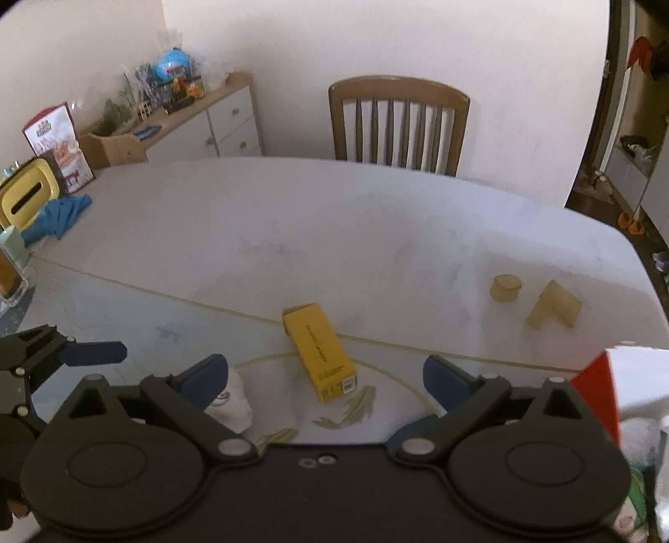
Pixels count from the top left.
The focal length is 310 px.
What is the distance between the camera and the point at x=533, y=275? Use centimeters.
29.7
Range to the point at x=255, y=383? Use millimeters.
244
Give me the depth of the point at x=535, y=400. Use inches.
2.7
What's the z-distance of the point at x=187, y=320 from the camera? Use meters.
0.291
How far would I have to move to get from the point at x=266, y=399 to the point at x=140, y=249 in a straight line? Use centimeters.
29.0
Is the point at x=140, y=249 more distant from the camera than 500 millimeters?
No.
